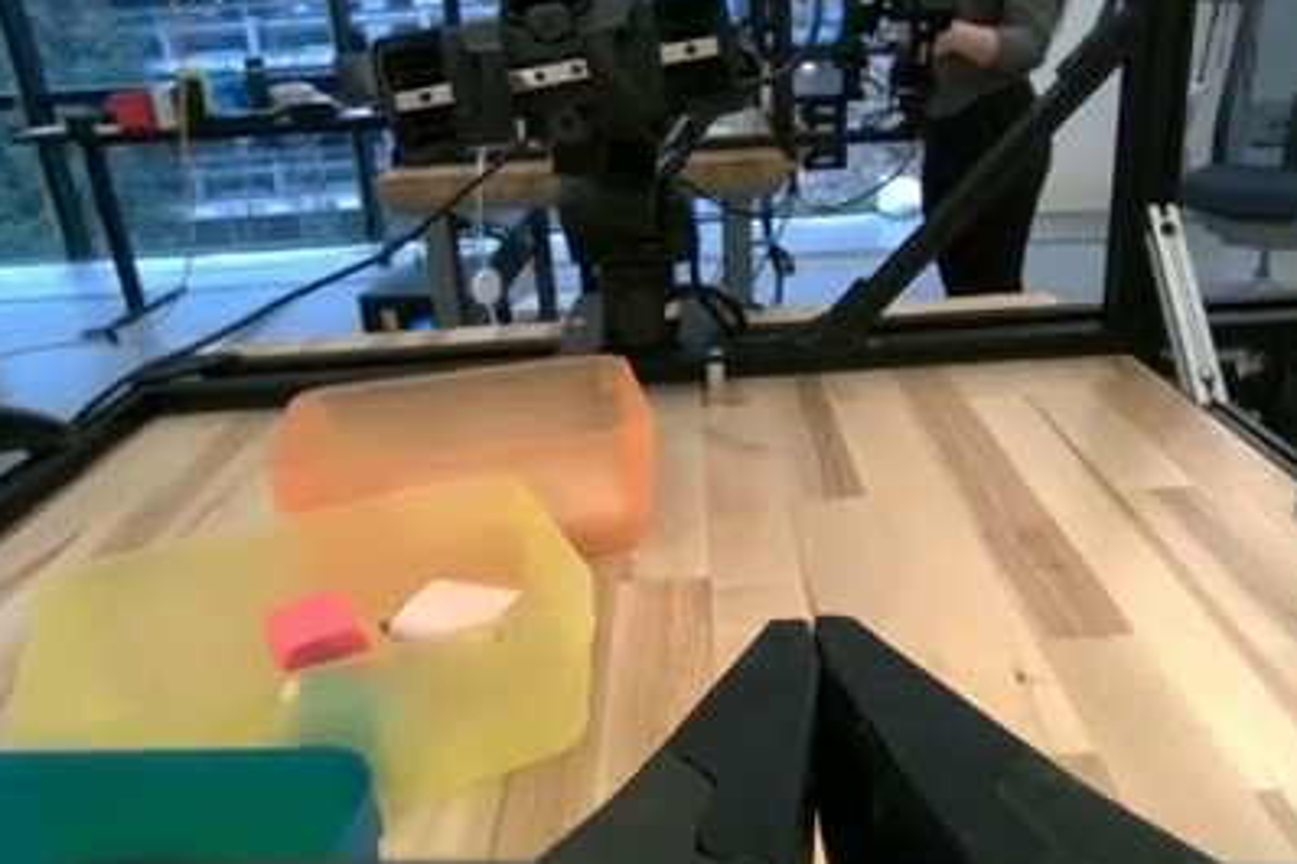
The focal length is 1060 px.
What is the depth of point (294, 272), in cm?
444.4
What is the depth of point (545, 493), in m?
0.533
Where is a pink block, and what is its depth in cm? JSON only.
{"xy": [314, 624], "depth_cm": 42.2}
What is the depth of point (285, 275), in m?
4.449
